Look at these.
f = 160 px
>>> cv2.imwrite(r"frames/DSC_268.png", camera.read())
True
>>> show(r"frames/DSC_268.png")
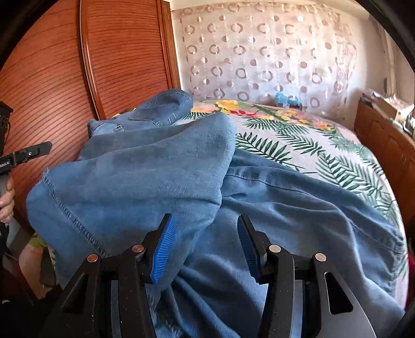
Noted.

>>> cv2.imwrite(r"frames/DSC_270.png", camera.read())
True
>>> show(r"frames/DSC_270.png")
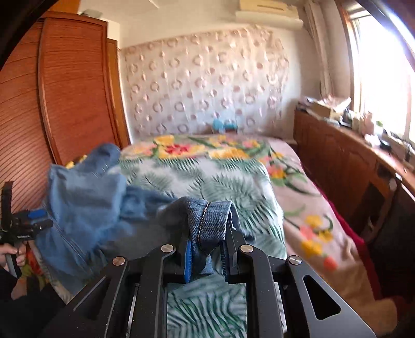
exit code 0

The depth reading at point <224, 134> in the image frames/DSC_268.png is 19.5 cm.
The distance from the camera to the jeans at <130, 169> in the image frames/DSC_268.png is 16.0 cm.
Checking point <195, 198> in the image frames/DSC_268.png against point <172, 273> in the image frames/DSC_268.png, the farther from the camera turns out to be point <195, 198> in the image frames/DSC_268.png.
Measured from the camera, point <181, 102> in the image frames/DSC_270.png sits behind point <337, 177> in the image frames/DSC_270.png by 89.7 cm.
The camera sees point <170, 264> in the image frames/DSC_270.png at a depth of 7.0 cm.
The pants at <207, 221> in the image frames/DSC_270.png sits 10.0 cm from the camera.
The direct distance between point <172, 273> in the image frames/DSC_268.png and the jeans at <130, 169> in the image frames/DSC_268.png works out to 11.3 cm.
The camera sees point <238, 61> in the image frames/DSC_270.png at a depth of 154.9 cm.
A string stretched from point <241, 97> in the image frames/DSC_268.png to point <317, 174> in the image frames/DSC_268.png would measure 189.0 cm.
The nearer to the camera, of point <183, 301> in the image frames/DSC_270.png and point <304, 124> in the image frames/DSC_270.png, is point <183, 301> in the image frames/DSC_270.png.
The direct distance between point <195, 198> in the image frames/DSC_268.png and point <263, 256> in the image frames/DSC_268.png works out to 9.3 cm.
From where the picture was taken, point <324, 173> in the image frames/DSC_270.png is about 121.7 cm away.
